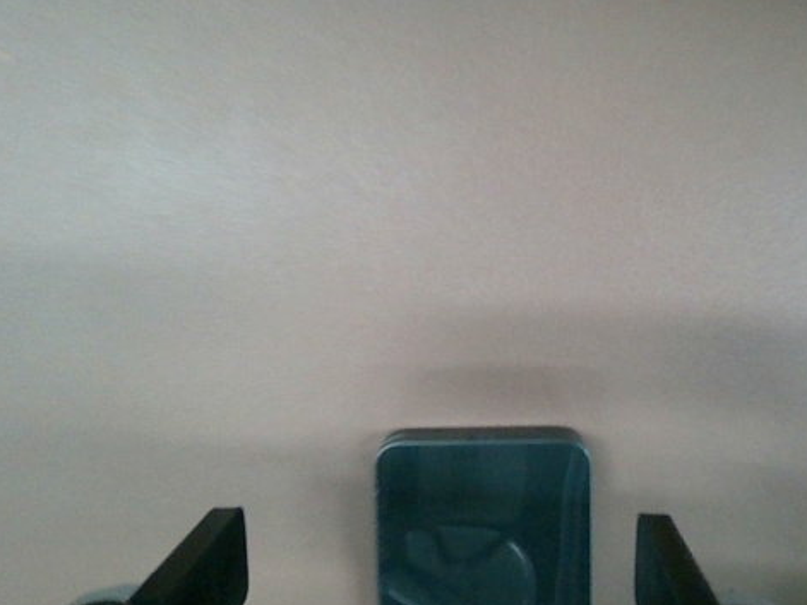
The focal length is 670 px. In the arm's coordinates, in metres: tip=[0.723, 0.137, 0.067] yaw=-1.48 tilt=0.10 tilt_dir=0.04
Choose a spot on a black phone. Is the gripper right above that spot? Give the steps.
Black phone: at (487, 559)
Where the gripper would land: (455, 466)
Error right in the picture ≈ 0.010 m
Error up in the picture ≈ -0.031 m
Picture right, in the arm's axes = (cos(yaw), sin(yaw)) = (cos(-1.48), sin(-1.48)) = (0.091, -0.996)
Picture up, in the arm's axes = (-sin(yaw), cos(yaw)) = (0.996, 0.091)
Move = error right · picture right + error up · picture up = 0.010 · (0.091, -0.996) + (-0.031) · (0.996, 0.091) = (-0.030, -0.013) m
New position = tip + move = (0.723, 0.137) + (-0.030, -0.013) = (0.693, 0.124) m
Length of the move = √((-0.030)² + (-0.013)²) = 0.033 m
Lined up (within 0.02 m)? 0.033 ≥ 0.02, so no
